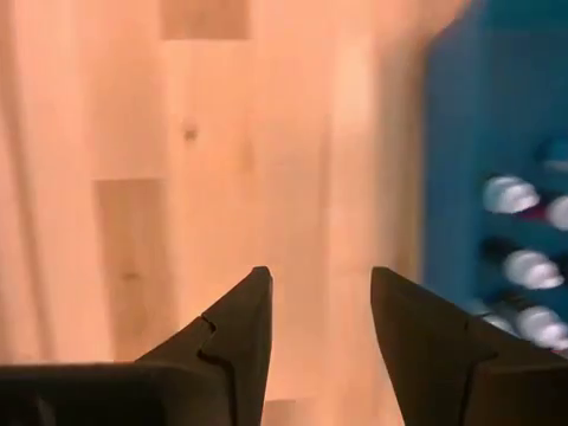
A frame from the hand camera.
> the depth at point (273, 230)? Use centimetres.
22.9 centimetres
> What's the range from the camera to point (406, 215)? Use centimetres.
23.3 centimetres
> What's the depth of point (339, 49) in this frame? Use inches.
8.2 inches
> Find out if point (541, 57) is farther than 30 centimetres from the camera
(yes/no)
no
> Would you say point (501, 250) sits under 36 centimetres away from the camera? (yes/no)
yes
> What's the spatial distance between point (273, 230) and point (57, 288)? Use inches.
5.3 inches
